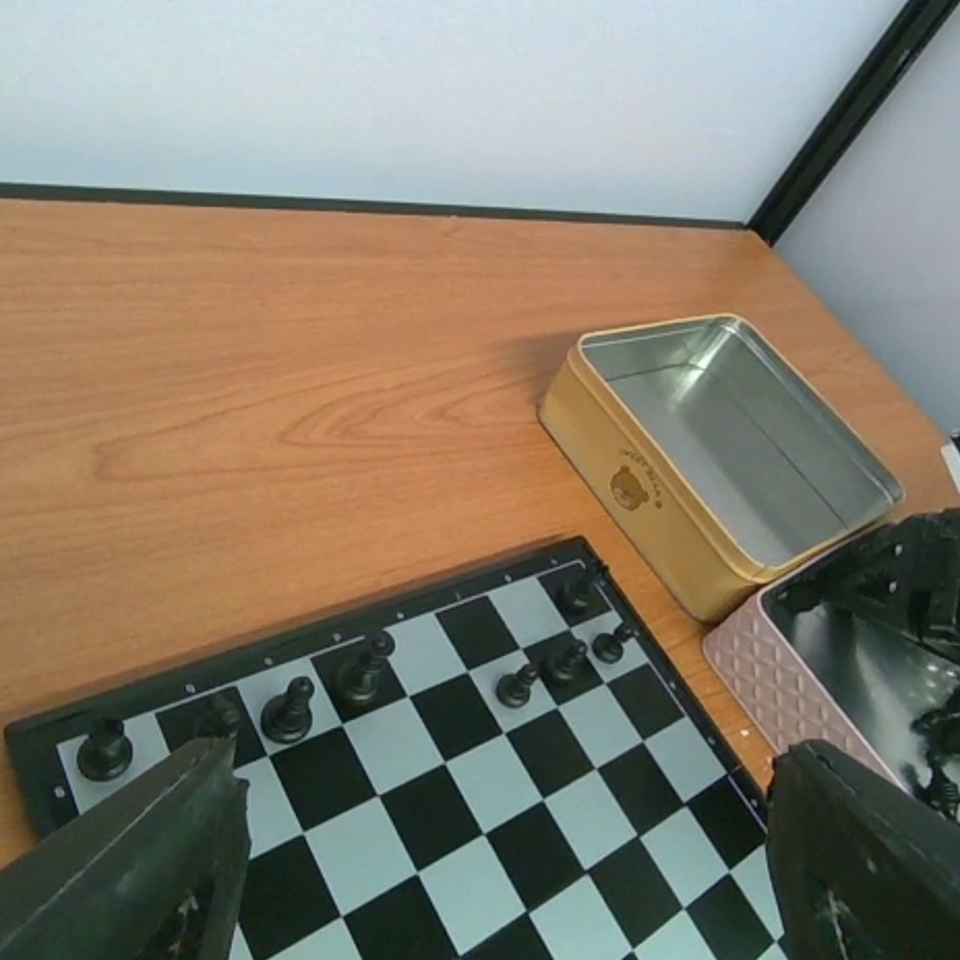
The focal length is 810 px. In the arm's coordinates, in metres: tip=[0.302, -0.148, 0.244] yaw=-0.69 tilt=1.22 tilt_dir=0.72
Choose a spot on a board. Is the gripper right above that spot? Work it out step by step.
Board: at (456, 843)
Going straight down, the gripper lands: below the picture
Gap right in the picture ≈ 0.068 m
Gap up in the picture ≈ 0.075 m
Picture right, in the arm's axes = (cos(yaw), sin(yaw)) = (cos(-0.69), sin(-0.69)) = (0.771, -0.637)
Picture up, in the arm's axes = (-sin(yaw), cos(yaw)) = (0.637, 0.771)
Move = gap right · picture right + gap up · picture up = 0.068 · (0.771, -0.637) + 0.075 · (0.637, 0.771) = (0.100, 0.015) m
New position = tip + move = (0.302, -0.148) + (0.100, 0.015) = (0.402, -0.133) m
Length of the move = √(0.100² + 0.015²) = 0.101 m
Lined up (within 0.02 m)? 0.101 ≥ 0.02, so no
